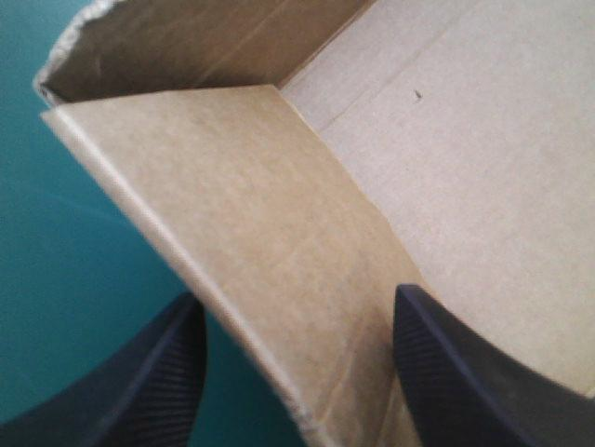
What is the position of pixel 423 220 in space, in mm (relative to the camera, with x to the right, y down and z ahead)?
(54, 8, 192)

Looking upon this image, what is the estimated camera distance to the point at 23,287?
0.209m

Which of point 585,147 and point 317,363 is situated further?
point 585,147

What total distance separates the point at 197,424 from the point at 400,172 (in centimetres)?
14.0

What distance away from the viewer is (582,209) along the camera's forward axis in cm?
18.7

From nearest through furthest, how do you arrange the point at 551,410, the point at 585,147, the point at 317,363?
the point at 551,410, the point at 317,363, the point at 585,147

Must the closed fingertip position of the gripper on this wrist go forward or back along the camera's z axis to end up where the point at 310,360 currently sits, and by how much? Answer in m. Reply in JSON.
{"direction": "back", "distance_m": 0.024}

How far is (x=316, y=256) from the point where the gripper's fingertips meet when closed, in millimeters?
18

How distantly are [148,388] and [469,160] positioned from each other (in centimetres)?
15.7

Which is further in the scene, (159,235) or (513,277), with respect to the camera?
(513,277)

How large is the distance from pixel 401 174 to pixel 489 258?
0.163ft

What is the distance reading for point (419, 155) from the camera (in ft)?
0.631

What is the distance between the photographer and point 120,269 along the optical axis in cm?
20.6

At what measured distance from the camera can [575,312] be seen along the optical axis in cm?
18.8

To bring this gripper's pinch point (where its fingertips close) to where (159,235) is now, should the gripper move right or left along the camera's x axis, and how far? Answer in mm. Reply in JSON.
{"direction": "left", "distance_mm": 27}

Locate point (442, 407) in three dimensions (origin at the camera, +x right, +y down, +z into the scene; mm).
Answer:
(28, 38, 86)

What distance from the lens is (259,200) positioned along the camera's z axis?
0.394 feet

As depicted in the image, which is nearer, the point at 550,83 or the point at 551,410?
the point at 551,410

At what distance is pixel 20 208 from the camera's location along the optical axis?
0.687ft

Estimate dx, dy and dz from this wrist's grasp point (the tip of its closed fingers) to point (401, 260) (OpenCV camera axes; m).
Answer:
(0.040, -0.009, 0.057)

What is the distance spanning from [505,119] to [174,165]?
5.74 inches

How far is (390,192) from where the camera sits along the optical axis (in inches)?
7.59

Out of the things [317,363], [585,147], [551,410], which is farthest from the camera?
[585,147]

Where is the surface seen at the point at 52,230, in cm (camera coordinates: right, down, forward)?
(-10.8, 1.3, 20.8)

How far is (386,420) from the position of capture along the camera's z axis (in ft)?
0.349

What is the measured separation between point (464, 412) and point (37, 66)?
0.218 m

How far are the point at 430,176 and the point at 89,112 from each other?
140mm
